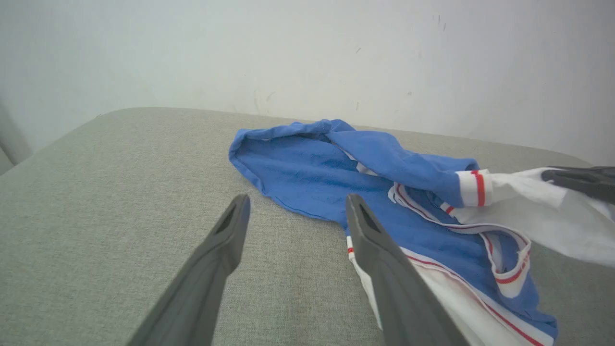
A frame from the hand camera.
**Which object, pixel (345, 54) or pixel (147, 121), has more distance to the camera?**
Pixel (345, 54).

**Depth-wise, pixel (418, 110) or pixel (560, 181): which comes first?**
Pixel (560, 181).

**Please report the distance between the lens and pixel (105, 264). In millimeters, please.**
187 mm.

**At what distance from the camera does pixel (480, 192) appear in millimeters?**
178 mm.

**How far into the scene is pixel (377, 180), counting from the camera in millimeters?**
252 mm.

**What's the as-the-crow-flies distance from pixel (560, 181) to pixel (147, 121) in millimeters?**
526 mm.

